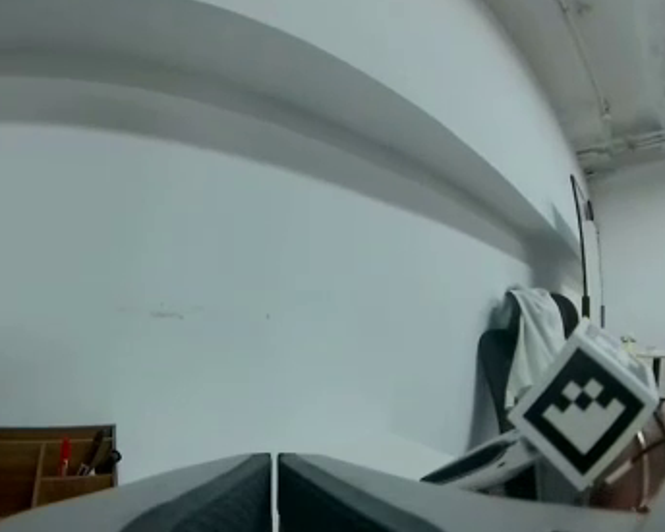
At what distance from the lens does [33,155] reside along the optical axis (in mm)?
290

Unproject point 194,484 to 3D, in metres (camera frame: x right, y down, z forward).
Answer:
(-0.039, 0.065, 0.066)

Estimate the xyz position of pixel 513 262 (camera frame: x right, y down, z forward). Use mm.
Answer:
(863, -34, 1347)

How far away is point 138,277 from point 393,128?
2.142ft

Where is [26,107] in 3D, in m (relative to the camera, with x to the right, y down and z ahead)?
(-0.459, -0.279, 0.282)

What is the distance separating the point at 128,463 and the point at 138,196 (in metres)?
0.42

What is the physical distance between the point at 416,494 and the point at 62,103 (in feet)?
2.02

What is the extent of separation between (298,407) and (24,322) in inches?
19.21

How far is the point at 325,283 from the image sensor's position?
598 millimetres

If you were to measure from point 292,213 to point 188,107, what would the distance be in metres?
0.28

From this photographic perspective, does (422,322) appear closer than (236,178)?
No

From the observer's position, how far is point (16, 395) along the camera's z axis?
22.7cm

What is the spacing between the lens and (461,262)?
98.4cm

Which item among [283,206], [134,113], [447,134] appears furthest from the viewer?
[447,134]

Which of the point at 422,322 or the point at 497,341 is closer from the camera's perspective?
the point at 422,322

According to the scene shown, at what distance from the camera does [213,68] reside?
0.47 metres

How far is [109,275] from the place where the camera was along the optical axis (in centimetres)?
34.6

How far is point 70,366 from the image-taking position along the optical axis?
0.29 metres

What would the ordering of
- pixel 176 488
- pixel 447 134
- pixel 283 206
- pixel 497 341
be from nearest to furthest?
pixel 176 488, pixel 283 206, pixel 447 134, pixel 497 341

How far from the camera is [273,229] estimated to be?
0.54 m

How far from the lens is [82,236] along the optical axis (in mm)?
328

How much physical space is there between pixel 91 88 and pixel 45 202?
219mm
